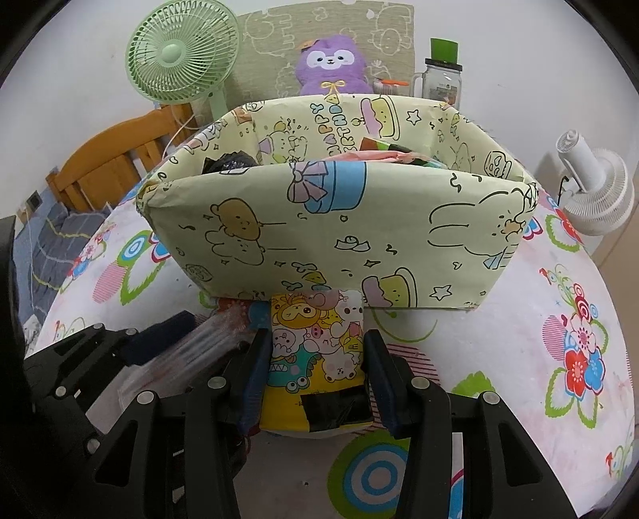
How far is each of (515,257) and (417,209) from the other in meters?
0.158

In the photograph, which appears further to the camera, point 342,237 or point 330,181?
point 342,237

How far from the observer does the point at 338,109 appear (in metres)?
0.177

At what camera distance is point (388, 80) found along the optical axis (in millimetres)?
346

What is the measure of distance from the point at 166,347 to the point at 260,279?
2.99 inches

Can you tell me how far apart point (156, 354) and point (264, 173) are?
0.400 ft

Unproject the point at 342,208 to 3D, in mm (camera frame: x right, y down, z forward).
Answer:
(9, -24, 88)

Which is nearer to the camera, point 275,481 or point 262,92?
point 275,481

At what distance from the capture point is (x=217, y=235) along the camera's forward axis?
107 millimetres

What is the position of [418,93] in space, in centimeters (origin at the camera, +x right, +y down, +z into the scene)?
(19.9, -35.7, 36.0)

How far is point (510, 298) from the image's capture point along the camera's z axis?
14.2 centimetres

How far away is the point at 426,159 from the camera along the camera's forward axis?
0.496 feet

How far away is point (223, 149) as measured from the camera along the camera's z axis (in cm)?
16.3

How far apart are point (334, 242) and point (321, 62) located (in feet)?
1.451

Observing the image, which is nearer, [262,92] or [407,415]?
[407,415]

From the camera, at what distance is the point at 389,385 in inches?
2.99

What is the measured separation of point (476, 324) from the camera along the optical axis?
13.6cm
